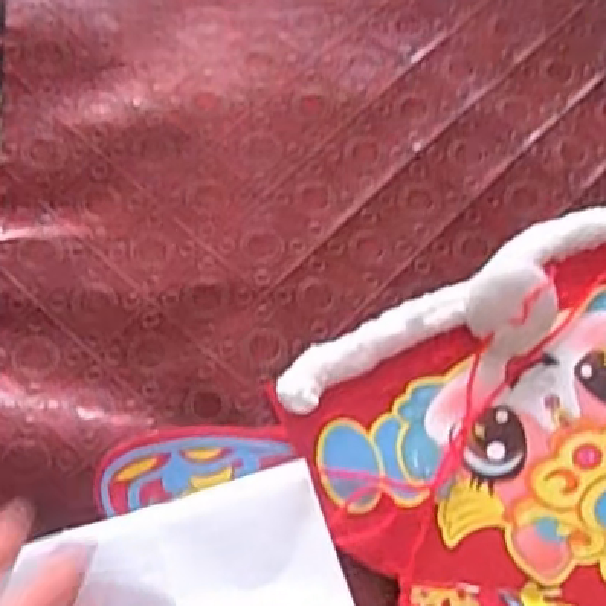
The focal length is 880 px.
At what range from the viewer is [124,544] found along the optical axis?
42.4 cm

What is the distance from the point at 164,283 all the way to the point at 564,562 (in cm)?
25.6

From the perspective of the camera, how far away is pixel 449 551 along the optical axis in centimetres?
43.3

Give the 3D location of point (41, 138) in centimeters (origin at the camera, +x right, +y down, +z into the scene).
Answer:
(-15.0, -9.4, 51.4)

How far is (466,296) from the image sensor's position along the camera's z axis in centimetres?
46.7

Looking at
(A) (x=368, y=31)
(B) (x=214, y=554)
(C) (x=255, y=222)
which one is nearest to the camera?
(B) (x=214, y=554)

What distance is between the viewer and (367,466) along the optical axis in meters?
0.450

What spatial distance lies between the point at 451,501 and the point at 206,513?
0.124m

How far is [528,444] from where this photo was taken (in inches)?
17.70

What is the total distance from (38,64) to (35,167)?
0.202 ft

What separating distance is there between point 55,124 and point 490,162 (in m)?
0.254

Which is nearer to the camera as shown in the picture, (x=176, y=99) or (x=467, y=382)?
(x=467, y=382)

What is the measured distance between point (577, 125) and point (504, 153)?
5.0cm

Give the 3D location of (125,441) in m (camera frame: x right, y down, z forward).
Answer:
(-0.091, 0.072, 0.451)

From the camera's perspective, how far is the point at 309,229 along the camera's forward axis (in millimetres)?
502

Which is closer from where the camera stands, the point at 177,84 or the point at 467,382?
the point at 467,382

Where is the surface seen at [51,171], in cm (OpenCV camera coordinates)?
(-14.4, -7.5, 51.2)

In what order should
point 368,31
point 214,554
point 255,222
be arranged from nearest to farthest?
point 214,554 < point 255,222 < point 368,31

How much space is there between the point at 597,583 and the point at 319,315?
0.655ft

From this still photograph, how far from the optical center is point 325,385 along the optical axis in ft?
1.495

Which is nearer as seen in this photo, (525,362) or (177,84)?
(525,362)

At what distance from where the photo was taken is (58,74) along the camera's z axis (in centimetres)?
52.5

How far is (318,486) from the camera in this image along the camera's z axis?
1.463ft
